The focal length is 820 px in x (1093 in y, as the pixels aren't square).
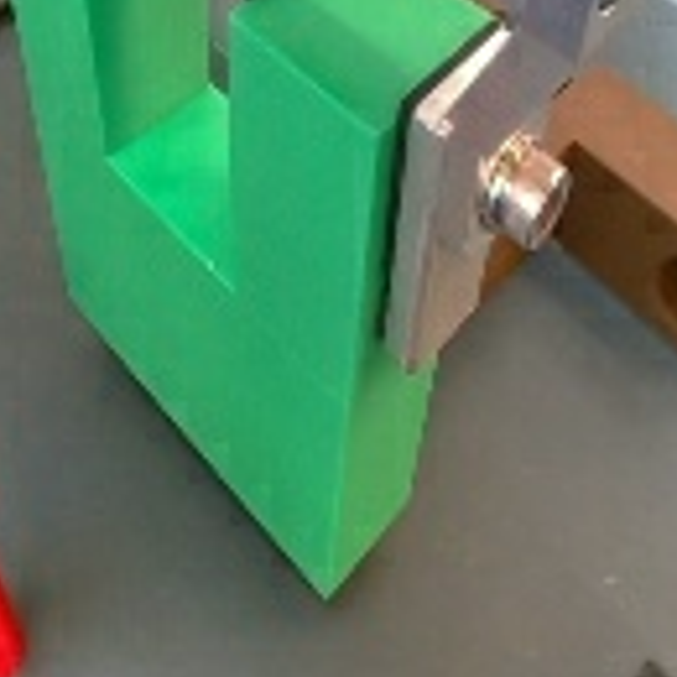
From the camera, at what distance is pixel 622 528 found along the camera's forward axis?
0.712 ft

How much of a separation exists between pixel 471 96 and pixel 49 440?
0.479 feet

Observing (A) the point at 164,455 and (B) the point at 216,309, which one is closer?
(B) the point at 216,309

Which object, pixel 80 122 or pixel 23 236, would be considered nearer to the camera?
pixel 80 122

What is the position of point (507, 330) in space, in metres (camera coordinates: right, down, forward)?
(0.051, -0.002, 0.249)

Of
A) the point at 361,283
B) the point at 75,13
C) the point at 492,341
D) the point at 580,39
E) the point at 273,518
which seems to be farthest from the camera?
the point at 492,341

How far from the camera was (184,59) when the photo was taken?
192mm

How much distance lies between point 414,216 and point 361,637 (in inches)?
3.78

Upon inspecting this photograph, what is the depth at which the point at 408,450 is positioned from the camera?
19.0cm

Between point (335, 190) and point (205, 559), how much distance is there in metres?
0.098

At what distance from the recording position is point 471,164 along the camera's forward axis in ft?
0.398

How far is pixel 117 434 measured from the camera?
21.9cm

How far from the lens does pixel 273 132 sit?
0.137m

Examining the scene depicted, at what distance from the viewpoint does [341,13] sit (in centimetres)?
13.4

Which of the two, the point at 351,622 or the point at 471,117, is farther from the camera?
the point at 351,622

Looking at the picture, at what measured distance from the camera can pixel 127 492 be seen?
21.0cm

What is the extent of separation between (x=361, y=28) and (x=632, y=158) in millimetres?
139

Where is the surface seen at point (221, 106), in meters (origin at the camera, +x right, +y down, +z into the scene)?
(-0.028, -0.042, 0.199)

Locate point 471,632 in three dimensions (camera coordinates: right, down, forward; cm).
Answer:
(3.2, 5.4, 19.9)

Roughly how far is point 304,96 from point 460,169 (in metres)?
0.026

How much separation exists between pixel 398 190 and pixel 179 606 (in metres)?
0.104

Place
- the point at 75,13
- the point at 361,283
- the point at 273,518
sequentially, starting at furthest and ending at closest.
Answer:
the point at 273,518, the point at 75,13, the point at 361,283

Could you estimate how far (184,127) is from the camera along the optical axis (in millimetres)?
194
